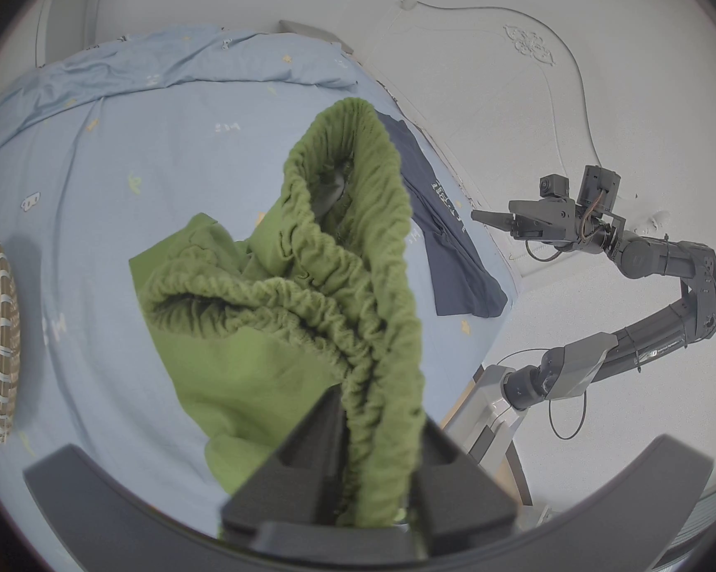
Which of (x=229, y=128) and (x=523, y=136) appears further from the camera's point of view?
(x=523, y=136)

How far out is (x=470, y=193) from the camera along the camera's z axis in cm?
71.7

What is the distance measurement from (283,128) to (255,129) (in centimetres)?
6.6

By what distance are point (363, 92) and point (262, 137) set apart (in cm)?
57.1

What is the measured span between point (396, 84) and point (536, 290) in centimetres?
106.9

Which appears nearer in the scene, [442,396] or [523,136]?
[442,396]

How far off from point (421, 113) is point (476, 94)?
253 millimetres

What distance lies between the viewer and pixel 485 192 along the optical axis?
0.678 meters

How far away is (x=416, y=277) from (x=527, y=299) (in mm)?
533

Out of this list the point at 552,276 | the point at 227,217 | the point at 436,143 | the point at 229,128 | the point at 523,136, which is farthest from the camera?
the point at 436,143

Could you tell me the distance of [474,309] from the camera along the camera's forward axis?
466 mm

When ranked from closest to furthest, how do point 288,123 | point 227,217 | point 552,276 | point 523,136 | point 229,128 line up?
point 227,217 → point 229,128 → point 288,123 → point 523,136 → point 552,276

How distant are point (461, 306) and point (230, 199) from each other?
0.494 meters

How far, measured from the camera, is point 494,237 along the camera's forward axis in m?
0.700

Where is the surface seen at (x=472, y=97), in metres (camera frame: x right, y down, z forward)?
(0.413, -0.687, 0.551)

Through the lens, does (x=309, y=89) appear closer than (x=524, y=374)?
No

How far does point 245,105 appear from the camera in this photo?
357 millimetres

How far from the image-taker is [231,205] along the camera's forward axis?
283mm

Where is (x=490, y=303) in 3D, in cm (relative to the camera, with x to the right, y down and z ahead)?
(33.6, 4.8, 49.0)

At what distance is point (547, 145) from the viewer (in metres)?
0.448

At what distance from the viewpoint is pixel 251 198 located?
0.302m

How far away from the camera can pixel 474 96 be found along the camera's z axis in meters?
0.544

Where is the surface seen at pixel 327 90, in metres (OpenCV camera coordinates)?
(-0.106, -0.629, 0.533)
